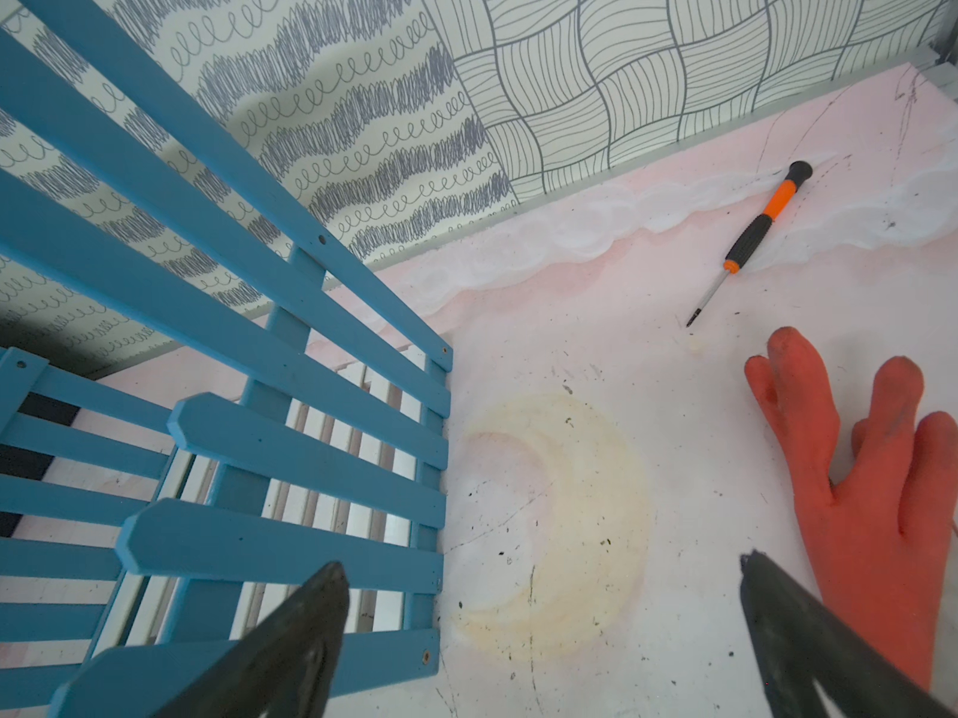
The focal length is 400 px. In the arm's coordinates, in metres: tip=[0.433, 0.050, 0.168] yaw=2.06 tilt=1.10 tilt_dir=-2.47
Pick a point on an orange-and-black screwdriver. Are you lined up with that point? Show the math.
Orange-and-black screwdriver: pixel (754, 233)
Where the gripper would land if it went straight down: (638, 621)
Error right in the picture ≈ 0.111 m
Error up in the picture ≈ 0.212 m
Picture right, in the arm's axes = (cos(yaw), sin(yaw)) = (cos(2.06), sin(2.06)) = (-0.470, 0.883)
Picture up, in the arm's axes = (-sin(yaw), cos(yaw)) = (-0.883, -0.470)
Move = error right × picture right + error up × picture up = 0.111 × (-0.470, 0.883) + 0.212 × (-0.883, -0.470) = (-0.239, -0.002) m
Goal = tip + move = (0.433, 0.050) + (-0.239, -0.002) = (0.194, 0.048) m
Length of the move = √((-0.239)² + (-0.002)²) = 0.239 m
Lined up (within 0.02 m)? 0.239 ≥ 0.02, so no
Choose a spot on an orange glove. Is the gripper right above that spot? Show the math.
Orange glove: pixel (874, 522)
Where the gripper would land if it went straight down: (638, 621)
Error right in the picture ≈ 0.109 m
Error up in the picture ≈ 0.032 m
Picture right, in the arm's axes = (cos(yaw), sin(yaw)) = (cos(2.06), sin(2.06)) = (-0.470, 0.883)
Picture up, in the arm's axes = (-sin(yaw), cos(yaw)) = (-0.883, -0.470)
Move = error right × picture right + error up × picture up = 0.109 × (-0.470, 0.883) + 0.032 × (-0.883, -0.470) = (-0.079, 0.081) m
Goal = tip + move = (0.433, 0.050) + (-0.079, 0.081) = (0.354, 0.131) m
Length of the move = √((-0.079)² + 0.081²) = 0.113 m
Lined up (within 0.02 m)? 0.113 ≥ 0.02, so no
